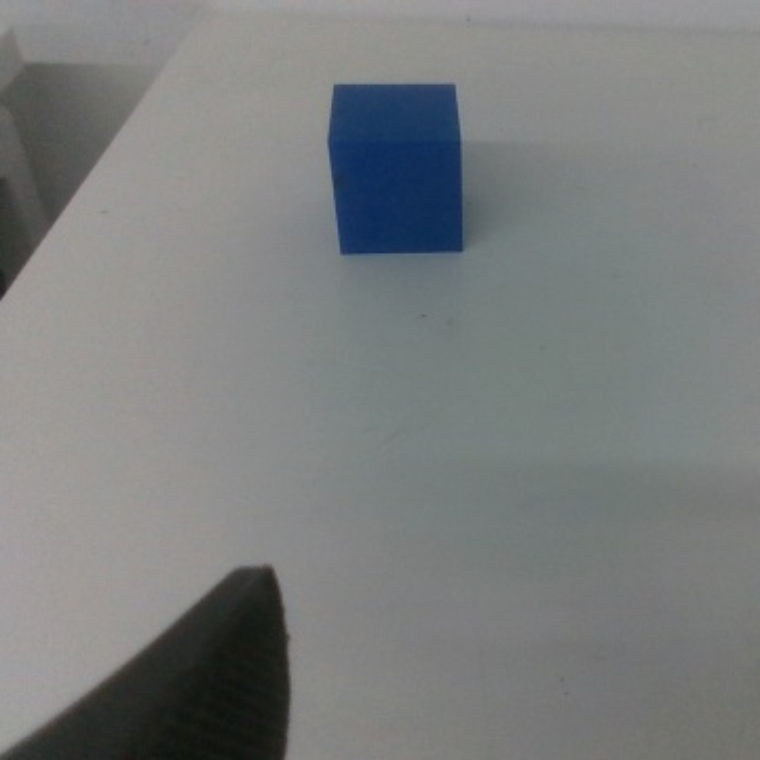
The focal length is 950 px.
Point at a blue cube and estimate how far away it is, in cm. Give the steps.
Pixel: (391, 119)
Opposite edges: (394, 86), (398, 252)
Size in the image = √((398 − 394)² + (252 − 86)²) = 166 px
Physical size ≈ 6.8 cm
Depth = focal length × physical size / size in the image = 950 × 6.8 / 166 = 38.9 cm
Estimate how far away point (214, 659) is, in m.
0.092
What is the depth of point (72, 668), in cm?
24.4
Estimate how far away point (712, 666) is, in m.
0.247
